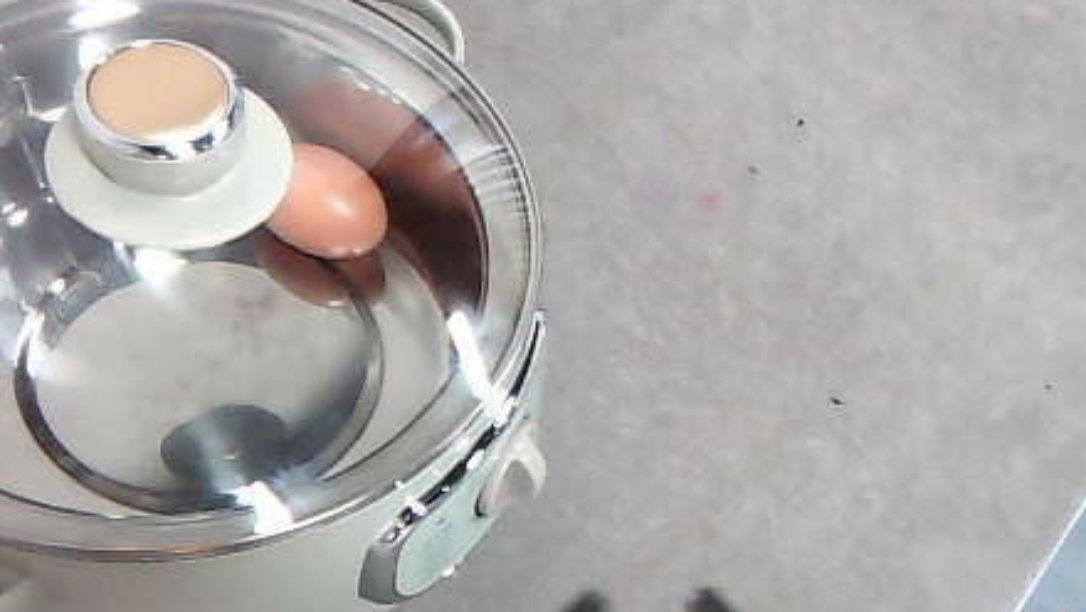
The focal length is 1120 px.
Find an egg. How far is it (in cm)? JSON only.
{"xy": [329, 215], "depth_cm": 45.0}
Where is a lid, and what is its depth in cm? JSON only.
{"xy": [95, 363], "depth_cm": 44.5}
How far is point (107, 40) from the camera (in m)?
0.408
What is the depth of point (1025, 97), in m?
0.701
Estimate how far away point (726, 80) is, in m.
0.653
